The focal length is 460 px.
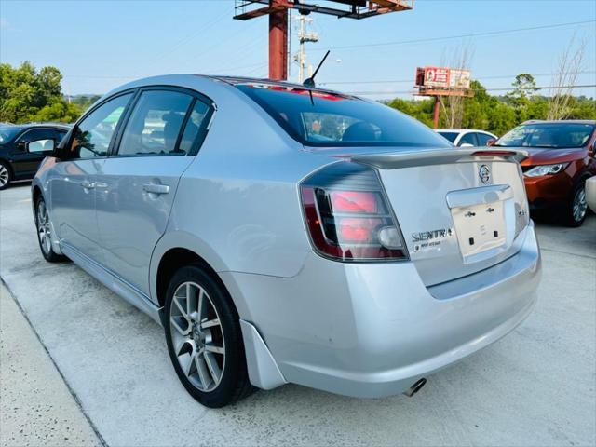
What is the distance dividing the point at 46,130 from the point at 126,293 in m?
9.96

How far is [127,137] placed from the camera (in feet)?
9.34

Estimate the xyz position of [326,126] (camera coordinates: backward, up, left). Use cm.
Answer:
(-231, 49, -14)

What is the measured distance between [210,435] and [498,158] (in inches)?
70.8

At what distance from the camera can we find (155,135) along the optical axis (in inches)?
102

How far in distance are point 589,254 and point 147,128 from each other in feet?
15.9

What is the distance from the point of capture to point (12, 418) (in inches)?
84.5

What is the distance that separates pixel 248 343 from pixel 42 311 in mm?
2222

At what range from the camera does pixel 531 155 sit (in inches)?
251

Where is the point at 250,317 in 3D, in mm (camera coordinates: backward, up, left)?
(-1849, -375, 192)

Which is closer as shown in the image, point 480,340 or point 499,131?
point 480,340

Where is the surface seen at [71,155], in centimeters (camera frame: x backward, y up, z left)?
(-357, 52, 175)

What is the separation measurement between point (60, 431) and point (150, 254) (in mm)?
896

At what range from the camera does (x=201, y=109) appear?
90.9 inches

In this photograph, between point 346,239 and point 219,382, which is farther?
point 219,382

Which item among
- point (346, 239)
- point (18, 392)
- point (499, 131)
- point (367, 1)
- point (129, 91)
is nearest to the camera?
point (346, 239)

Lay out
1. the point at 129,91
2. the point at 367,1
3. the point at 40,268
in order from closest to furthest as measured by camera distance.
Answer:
the point at 129,91 → the point at 40,268 → the point at 367,1

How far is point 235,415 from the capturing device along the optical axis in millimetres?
2180

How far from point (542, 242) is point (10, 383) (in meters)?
5.60

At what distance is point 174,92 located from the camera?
2535 millimetres

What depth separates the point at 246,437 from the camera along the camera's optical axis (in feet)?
6.68

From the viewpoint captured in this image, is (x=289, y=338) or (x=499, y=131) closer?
(x=289, y=338)

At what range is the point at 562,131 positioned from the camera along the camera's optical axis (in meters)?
7.11
